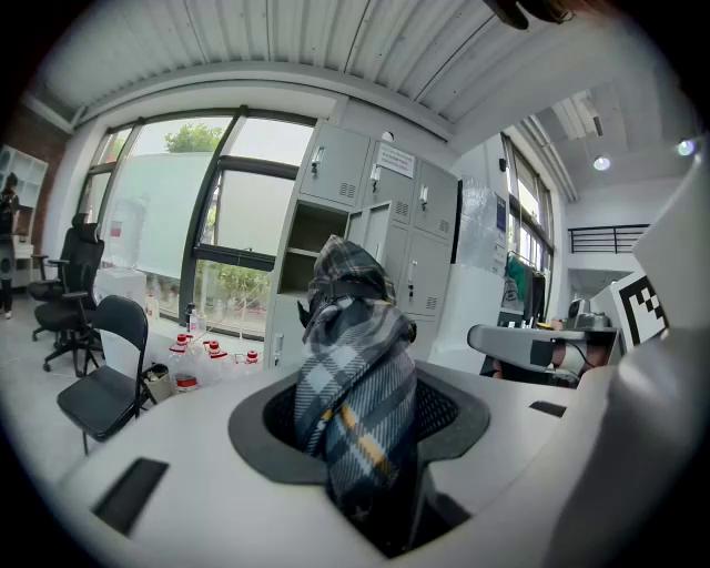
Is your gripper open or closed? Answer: I can't tell from this view
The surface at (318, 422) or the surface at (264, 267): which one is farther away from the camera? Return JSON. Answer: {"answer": "surface at (264, 267)"}
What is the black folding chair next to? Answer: The office chairs, near the windows
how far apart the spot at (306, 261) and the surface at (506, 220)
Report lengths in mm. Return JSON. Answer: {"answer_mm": 2282}
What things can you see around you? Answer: I can see a folded plaid fabric item, grey lockers, black chairs, large windows, red-capped plastic jugs, a robot arm and a black-and-white marker.
